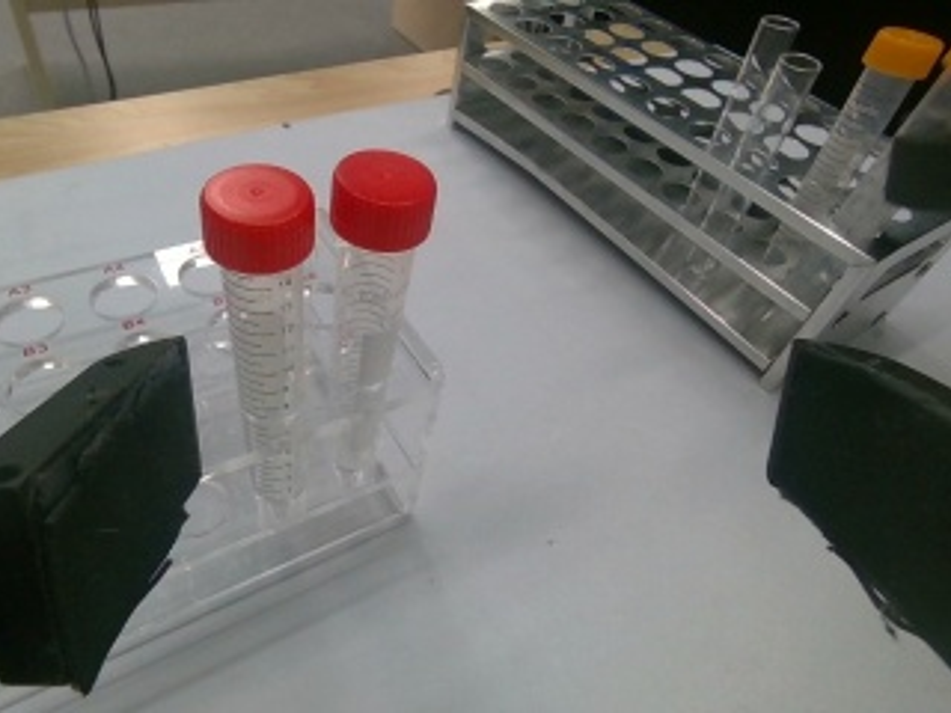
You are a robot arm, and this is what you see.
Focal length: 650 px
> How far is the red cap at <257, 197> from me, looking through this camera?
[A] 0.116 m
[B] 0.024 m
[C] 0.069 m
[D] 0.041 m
[A]
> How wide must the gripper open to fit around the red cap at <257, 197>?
0.019 m.
